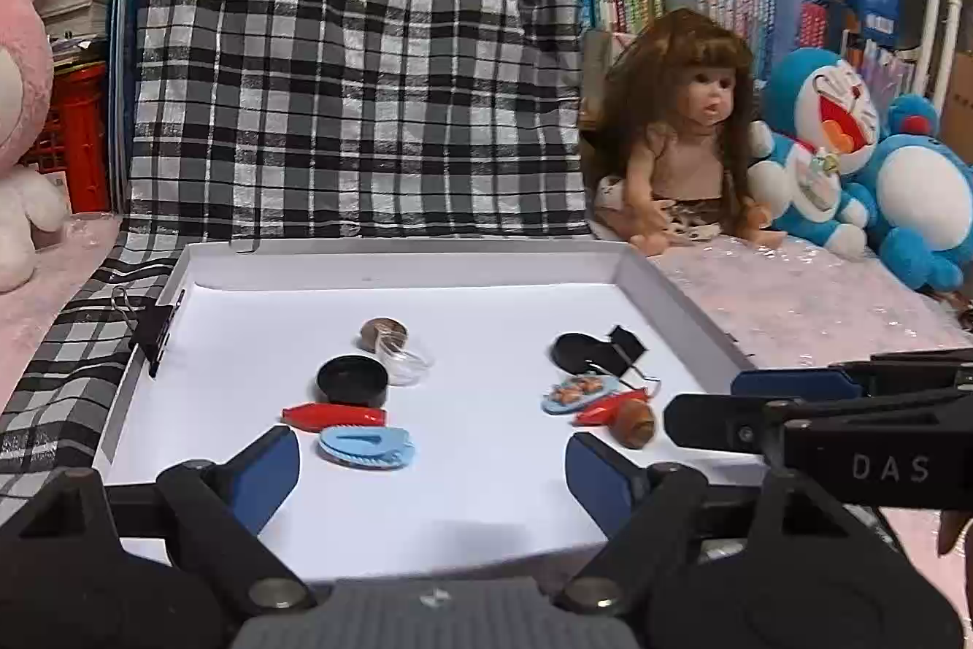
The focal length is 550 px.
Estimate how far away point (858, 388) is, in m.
0.159
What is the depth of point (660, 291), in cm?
33.6
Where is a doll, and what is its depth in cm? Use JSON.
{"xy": [686, 133], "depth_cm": 46.1}
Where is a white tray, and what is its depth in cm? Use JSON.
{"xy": [677, 295], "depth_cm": 31.9}
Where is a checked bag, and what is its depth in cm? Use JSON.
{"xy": [356, 82], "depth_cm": 41.5}
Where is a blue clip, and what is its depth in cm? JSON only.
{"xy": [366, 447], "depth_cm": 21.7}
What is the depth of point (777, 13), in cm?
53.6
